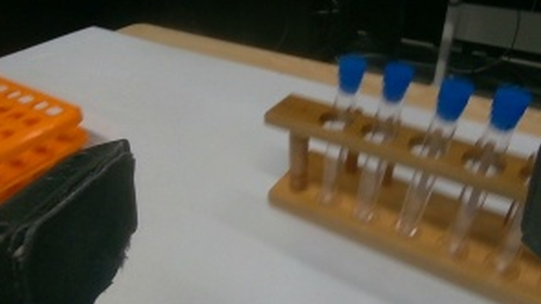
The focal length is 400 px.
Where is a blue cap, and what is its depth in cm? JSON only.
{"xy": [512, 97], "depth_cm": 20.1}
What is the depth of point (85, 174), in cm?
7.0
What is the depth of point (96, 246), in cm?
7.1
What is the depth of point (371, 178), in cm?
26.4
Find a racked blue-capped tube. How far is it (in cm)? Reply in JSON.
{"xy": [457, 90], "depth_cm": 20.6}
